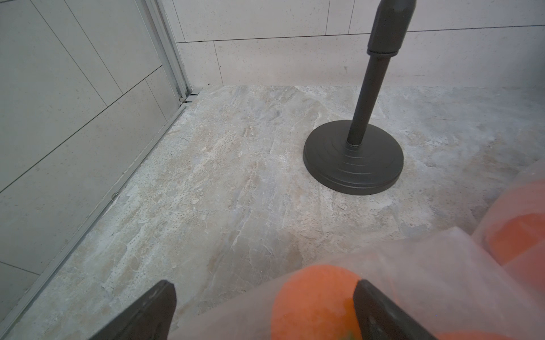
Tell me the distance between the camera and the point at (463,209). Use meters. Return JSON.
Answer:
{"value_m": 0.211}
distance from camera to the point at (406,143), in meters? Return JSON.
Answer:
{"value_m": 0.279}
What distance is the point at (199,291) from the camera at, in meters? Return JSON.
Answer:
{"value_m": 0.184}
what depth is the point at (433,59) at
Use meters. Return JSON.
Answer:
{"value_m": 0.353}
